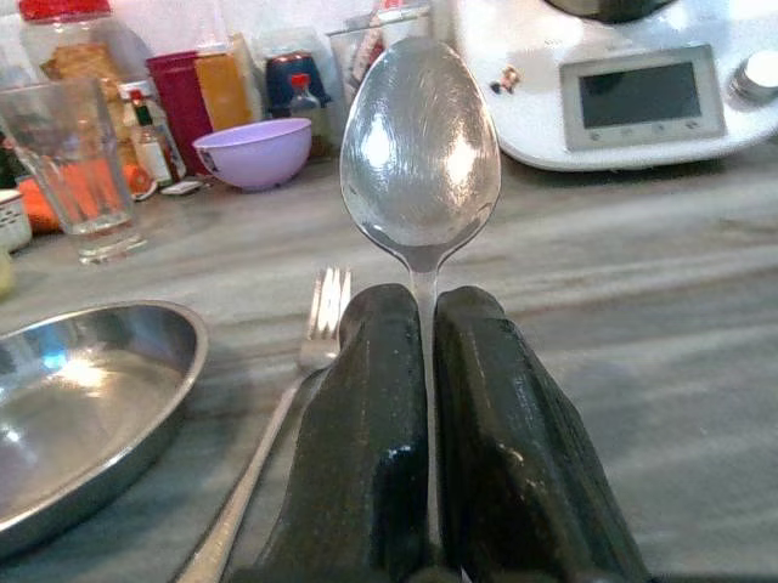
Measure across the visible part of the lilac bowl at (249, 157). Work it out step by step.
Real span: about 12.2 cm
Endpoints: (206, 167), (310, 145)
Apparent span = sqrt((310 - 206)^2 + (167 - 145)^2) = 106 px
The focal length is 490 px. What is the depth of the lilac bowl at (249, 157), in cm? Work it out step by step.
Depth = focal length * real span / apparent span = 490 * 12.2 / 106 = 56.4 cm
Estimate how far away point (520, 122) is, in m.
0.425
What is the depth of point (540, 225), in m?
0.363
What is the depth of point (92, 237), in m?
0.437
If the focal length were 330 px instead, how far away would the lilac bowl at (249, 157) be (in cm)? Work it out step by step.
Depth = focal length * real span / apparent span = 330 * 12.2 / 106 = 38.0 cm
